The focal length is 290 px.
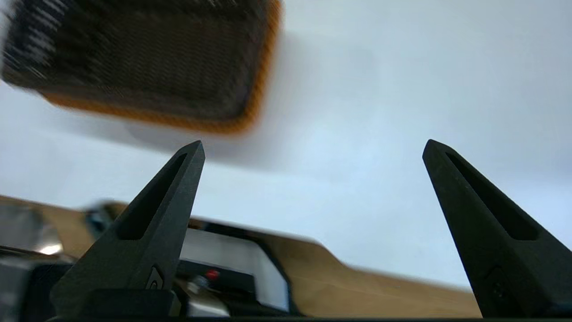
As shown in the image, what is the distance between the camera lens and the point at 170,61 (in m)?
0.436

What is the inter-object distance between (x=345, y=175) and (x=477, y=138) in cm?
18.9

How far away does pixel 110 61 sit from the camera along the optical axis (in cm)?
44.6

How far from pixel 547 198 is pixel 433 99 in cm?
19.2

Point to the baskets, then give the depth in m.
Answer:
(134, 53), 0.446 m

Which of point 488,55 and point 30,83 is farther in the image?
point 488,55

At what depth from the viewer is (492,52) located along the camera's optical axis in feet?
1.375

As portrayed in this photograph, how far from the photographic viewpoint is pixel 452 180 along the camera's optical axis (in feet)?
0.332

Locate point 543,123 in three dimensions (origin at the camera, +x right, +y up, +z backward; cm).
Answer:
(35.1, 5.4, -39.2)

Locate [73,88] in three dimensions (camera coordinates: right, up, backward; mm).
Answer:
(-263, 92, -353)

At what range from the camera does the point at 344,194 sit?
15.63 inches

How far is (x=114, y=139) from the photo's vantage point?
17.55 inches

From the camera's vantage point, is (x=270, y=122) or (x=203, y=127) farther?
(x=270, y=122)

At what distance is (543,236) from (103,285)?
111 mm

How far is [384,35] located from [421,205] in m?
0.261

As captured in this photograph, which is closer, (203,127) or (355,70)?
(203,127)

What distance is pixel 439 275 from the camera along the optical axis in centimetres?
36.6

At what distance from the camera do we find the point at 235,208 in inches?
16.01
